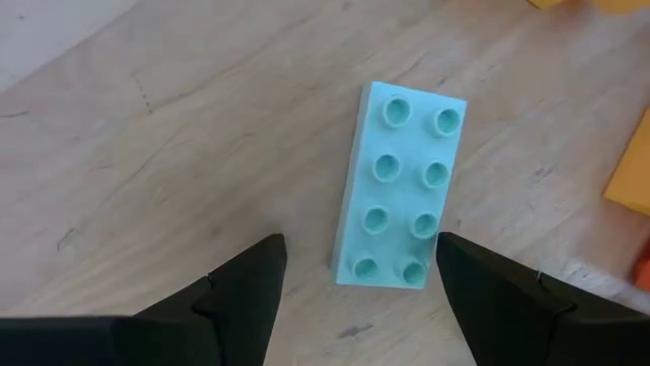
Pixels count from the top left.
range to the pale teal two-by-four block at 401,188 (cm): 10
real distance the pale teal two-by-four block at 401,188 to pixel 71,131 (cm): 9
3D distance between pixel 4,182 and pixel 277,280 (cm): 8
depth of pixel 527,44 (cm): 10
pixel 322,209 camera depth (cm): 10
